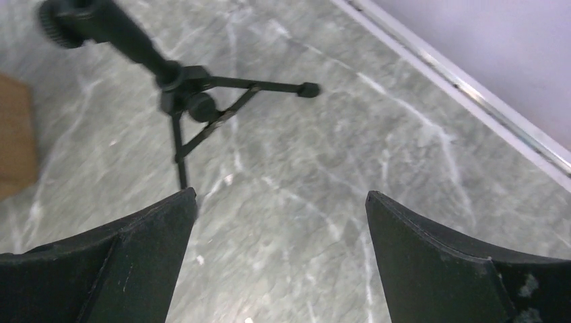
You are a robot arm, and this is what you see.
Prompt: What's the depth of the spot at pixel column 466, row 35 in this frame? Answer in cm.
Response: 26.3

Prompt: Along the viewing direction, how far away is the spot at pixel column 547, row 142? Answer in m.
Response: 0.245

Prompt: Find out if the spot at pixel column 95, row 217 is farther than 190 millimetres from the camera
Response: Yes.

